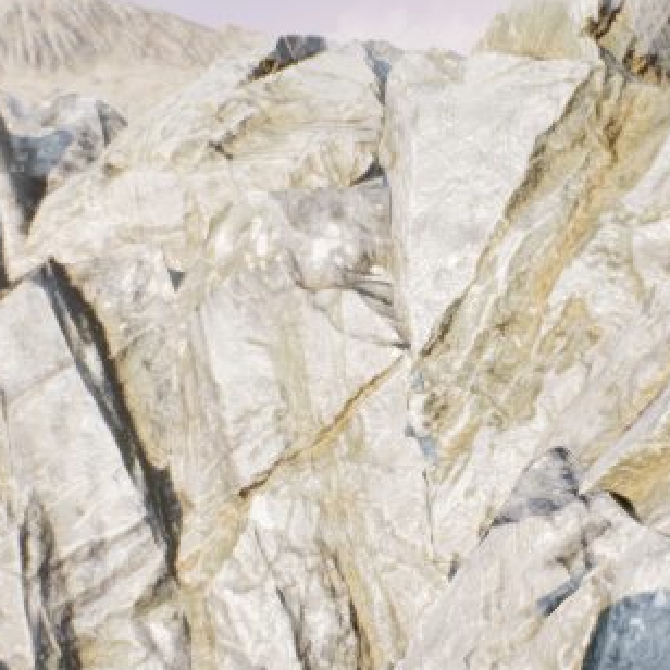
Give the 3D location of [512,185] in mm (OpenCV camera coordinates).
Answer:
(3868, -3143, 14879)

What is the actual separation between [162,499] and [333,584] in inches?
289

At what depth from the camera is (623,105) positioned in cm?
1518

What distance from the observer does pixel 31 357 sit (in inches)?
880

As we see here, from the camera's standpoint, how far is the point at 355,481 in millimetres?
15113

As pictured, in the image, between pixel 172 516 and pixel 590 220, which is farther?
pixel 172 516

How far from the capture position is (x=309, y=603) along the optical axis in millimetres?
15142

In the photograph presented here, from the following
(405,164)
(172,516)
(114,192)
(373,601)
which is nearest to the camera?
(373,601)

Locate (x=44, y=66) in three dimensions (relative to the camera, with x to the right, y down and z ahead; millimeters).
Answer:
(-30599, -28506, 83125)

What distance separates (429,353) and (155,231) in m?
11.9

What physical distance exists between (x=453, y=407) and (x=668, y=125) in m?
7.35

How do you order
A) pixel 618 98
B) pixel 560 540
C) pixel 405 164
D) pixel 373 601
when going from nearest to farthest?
pixel 560 540, pixel 373 601, pixel 618 98, pixel 405 164

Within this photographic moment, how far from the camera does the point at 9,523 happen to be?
823 inches

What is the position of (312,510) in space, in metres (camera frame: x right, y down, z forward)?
(-0.45, 4.04, 15.76)

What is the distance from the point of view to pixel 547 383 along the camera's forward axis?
506 inches

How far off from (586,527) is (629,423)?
2.59 m

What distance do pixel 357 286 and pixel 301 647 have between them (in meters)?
8.21

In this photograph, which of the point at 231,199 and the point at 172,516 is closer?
the point at 172,516

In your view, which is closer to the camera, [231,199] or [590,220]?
[590,220]

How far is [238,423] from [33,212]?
12.4 metres

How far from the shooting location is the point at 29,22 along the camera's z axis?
87.9 meters

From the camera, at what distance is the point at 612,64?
1532 centimetres

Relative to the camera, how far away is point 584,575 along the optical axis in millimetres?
8168
